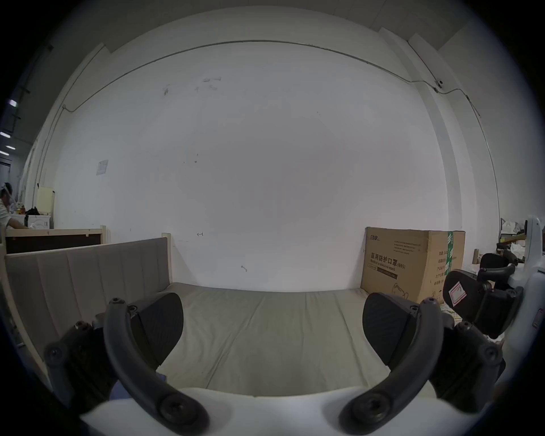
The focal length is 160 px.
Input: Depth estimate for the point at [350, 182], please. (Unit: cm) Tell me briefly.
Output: Roughly 112.4 cm from the viewpoint.
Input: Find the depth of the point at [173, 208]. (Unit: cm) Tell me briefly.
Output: Maybe 109.3 cm.
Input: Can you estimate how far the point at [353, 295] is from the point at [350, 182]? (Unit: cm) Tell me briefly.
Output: About 83.7 cm.
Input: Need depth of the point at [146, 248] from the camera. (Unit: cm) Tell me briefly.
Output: 77.1 cm, roughly.
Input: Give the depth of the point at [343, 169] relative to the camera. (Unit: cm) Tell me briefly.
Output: I'd say 112.3 cm.
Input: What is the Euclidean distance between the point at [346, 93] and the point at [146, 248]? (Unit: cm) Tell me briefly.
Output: Somewhere around 203.2 cm.
